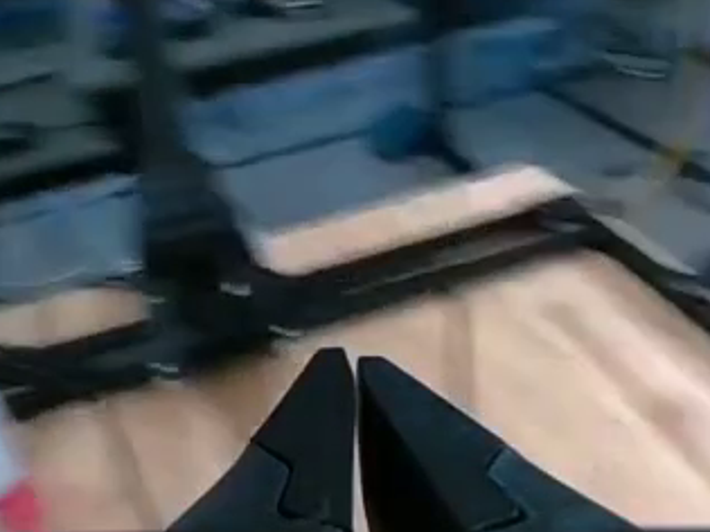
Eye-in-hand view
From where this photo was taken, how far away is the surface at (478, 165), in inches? Somewhere near 112.9 inches.
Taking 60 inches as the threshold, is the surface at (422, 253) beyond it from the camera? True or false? false
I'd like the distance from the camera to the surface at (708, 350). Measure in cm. About 58.7 centimeters.
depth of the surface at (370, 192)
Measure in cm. That's 272.4 centimeters.
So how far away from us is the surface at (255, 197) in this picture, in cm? It's roughly 279.2 centimeters from the lens.
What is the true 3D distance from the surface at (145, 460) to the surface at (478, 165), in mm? Looks like 2461 millimeters.
